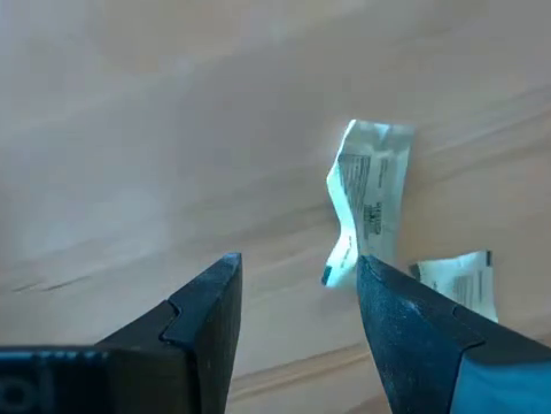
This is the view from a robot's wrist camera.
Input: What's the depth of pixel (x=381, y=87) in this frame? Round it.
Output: Estimated at 13 cm.
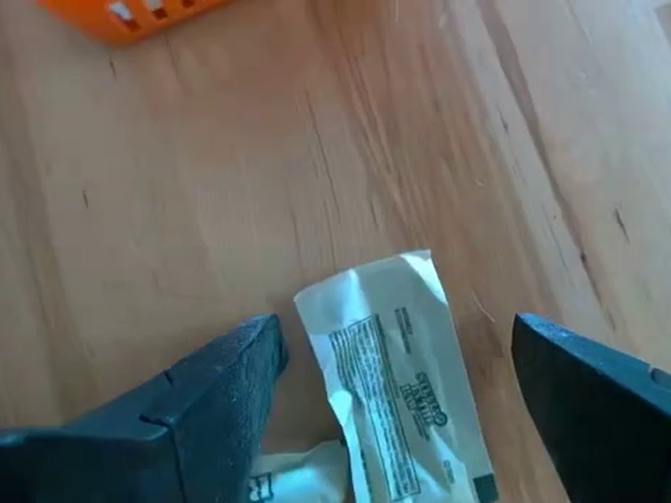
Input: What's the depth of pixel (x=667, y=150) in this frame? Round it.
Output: Estimated at 11 cm.
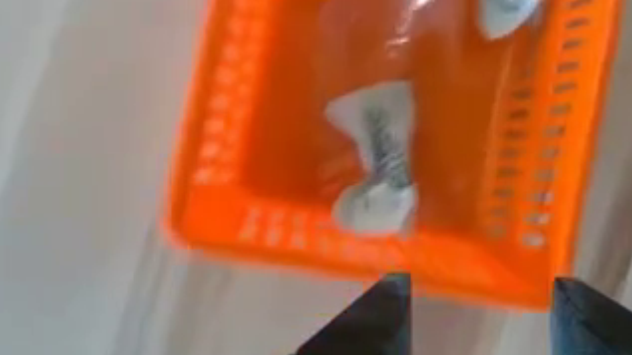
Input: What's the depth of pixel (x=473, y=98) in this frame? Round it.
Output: Estimated at 23 cm.
